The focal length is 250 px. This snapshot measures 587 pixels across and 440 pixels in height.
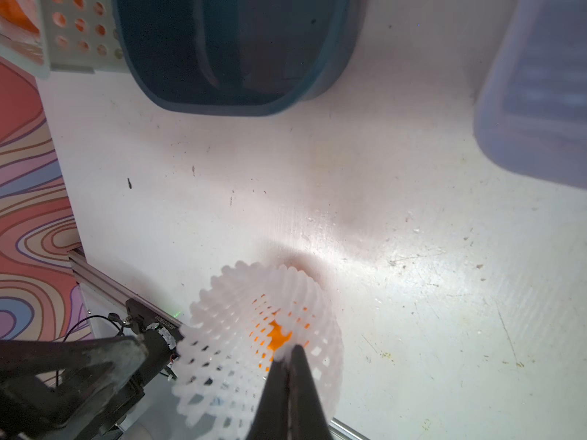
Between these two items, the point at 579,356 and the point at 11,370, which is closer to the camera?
the point at 11,370

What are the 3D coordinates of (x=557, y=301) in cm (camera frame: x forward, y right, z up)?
(15.5, 16.6, -4.8)

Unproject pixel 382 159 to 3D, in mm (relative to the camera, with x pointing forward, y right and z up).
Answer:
(178, 64, 41)

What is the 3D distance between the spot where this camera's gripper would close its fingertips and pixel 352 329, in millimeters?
158

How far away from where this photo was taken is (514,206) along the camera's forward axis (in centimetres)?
15.2

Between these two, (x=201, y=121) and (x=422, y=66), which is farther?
(x=201, y=121)

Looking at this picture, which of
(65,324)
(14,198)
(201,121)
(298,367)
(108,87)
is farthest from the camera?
(65,324)

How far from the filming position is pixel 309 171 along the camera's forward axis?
0.682ft

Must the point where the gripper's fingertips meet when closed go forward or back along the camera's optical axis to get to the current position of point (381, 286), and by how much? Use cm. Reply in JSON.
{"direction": "forward", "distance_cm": 11.3}

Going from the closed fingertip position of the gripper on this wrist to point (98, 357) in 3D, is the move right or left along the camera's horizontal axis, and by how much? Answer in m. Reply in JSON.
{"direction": "left", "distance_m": 0.108}

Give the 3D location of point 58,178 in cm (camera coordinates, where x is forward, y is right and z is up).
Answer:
(48.2, -46.4, 7.7)

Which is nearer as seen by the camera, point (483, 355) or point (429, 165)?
point (429, 165)

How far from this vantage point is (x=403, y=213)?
0.183m

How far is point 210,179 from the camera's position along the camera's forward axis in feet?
0.865

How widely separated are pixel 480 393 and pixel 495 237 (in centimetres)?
12.5

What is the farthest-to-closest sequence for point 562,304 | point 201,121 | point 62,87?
point 62,87
point 201,121
point 562,304

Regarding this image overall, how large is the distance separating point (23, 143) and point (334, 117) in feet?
1.857

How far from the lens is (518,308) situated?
16.6cm

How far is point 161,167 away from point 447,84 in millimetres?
292

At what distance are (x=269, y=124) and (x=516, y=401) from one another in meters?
0.278

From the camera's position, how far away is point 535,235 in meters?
0.151

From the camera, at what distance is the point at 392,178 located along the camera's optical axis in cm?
17.9

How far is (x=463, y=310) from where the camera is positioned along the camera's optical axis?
184 millimetres

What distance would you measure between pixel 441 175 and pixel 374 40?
9.3 cm

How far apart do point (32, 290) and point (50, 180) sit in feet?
0.689

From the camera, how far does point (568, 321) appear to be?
156 millimetres

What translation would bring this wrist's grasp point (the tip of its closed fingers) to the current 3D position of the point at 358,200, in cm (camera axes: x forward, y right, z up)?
(10.0, 5.1, 6.5)
